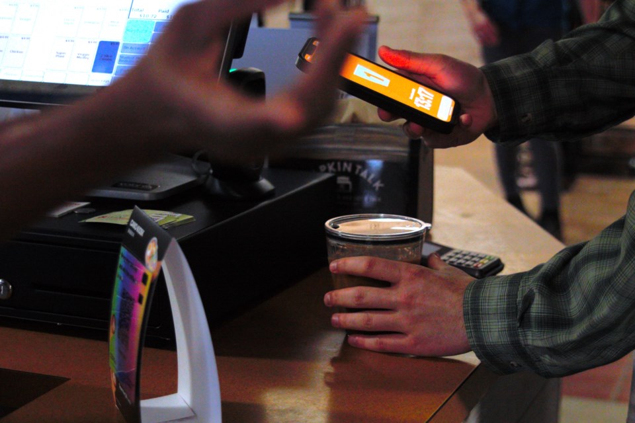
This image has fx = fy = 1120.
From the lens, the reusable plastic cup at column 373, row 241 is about 96.8 centimeters away.
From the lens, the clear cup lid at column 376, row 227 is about 100.6 centimeters away.
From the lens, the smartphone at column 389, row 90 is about 100.1 centimeters away.
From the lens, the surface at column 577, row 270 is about 92.0 centimeters away.
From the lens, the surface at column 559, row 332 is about 90.1 centimeters away.
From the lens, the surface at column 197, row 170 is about 109.2 centimeters away.
